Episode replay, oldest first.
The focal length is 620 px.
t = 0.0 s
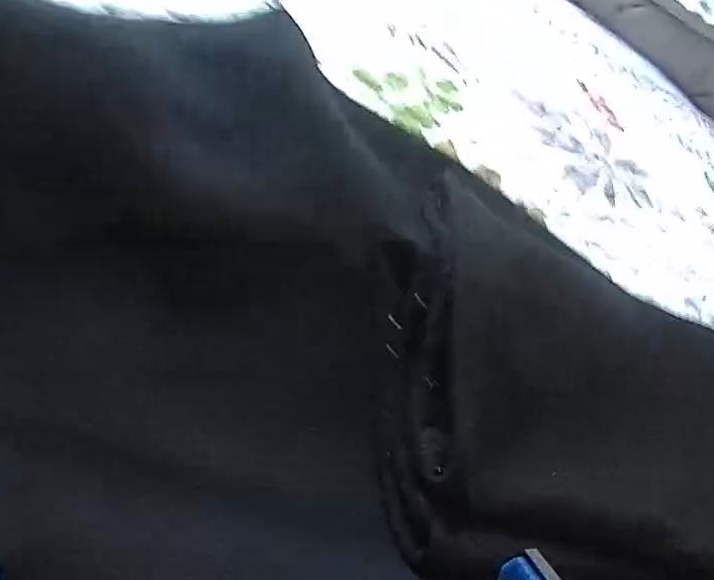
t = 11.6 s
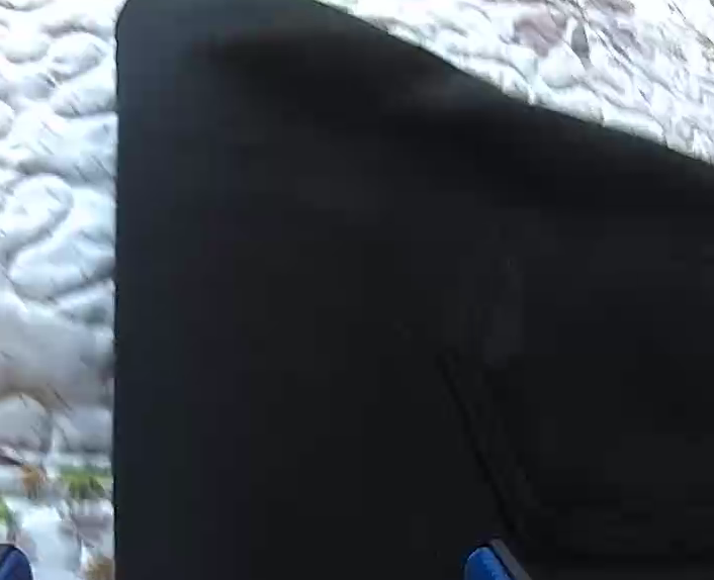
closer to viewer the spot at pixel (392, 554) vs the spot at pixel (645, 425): spot at pixel (392, 554)
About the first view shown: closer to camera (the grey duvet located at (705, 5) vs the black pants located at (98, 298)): black pants
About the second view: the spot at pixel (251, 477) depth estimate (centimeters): 12.6
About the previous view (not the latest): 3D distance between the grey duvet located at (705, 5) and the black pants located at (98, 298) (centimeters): 111.9
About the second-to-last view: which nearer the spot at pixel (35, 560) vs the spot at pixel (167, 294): spot at pixel (35, 560)
